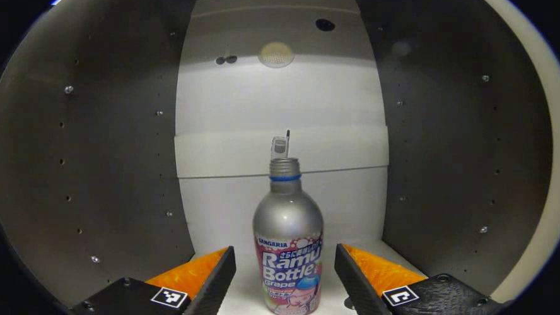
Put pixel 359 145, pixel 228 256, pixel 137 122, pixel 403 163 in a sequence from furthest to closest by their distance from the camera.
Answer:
pixel 359 145 → pixel 403 163 → pixel 137 122 → pixel 228 256

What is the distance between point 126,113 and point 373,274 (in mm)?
268

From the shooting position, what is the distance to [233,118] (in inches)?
11.24

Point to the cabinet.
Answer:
(95, 139)

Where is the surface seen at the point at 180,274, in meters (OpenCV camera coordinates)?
(-0.060, 0.078, 0.090)

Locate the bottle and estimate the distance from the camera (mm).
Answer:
(288,240), 130 mm

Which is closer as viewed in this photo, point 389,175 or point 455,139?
point 455,139

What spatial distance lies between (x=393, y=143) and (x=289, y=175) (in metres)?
0.218

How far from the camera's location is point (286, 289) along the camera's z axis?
0.136m

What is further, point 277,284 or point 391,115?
point 391,115

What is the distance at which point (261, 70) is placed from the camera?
0.288m

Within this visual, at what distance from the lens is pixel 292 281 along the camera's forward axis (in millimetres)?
135

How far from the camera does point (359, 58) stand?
0.292 meters

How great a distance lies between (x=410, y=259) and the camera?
209 millimetres

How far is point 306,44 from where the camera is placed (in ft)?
0.954

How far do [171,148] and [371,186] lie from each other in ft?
1.032

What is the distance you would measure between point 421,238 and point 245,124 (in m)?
0.306

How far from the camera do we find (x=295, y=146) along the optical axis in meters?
0.286

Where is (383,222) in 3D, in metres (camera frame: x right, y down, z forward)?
(0.178, 0.127, 0.297)
